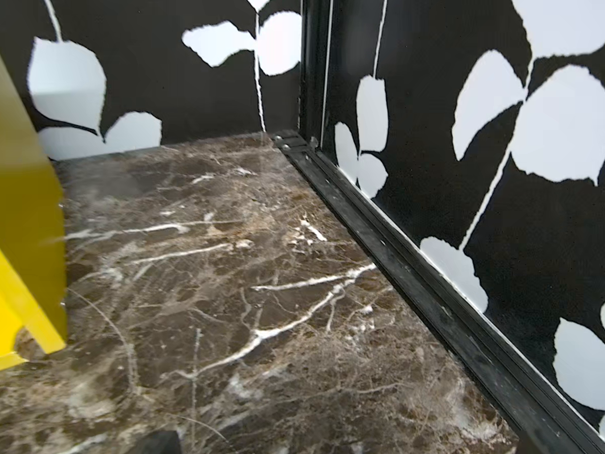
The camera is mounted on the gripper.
Input: Tell me if the surface at (255, 224) is farther away than the surface at (202, 367).
Output: Yes
Input: Could you estimate how far the surface at (248, 26) is from the camera (mm)?
Output: 481
Input: Please tell me the depth of the surface at (174, 261) as seen from the camera. (Unit: mm)
Output: 323
Input: Report the depth difference of the surface at (197, 149) with respect to the surface at (466, 74). (Unit: mm)
Output: 171
Input: How far is the surface at (198, 294) from me, looking through this camera (mm)?
Output: 295
Input: Distance from the surface at (197, 149) to the surface at (174, 261) (mm)?
Output: 199
